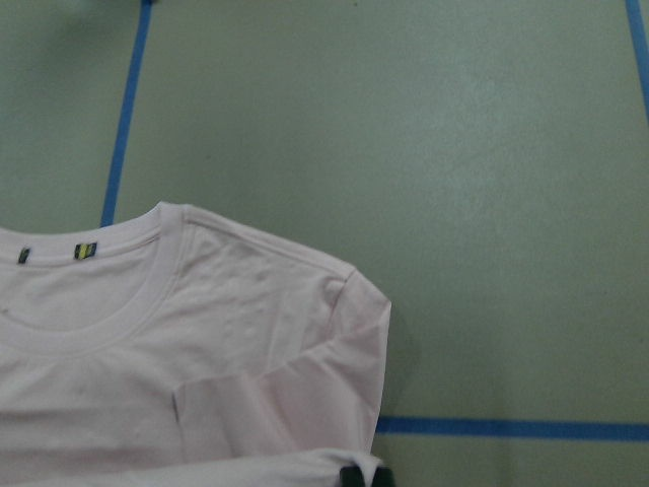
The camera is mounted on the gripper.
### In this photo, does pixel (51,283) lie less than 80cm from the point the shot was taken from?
yep

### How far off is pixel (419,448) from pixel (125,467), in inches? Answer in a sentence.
Between pixel (125,467) and pixel (419,448), the distance is 7.1in.

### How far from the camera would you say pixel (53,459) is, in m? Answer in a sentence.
Relative to the camera, pixel (53,459) sits at a depth of 0.296m.

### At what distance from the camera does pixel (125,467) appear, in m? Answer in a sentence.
The camera is separated from pixel (125,467) by 0.291m.

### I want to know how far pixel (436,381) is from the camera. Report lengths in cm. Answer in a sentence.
The camera sees pixel (436,381) at a depth of 28.8cm.

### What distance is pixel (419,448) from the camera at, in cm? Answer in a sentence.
Pixel (419,448) appears at a camera distance of 27.7cm.

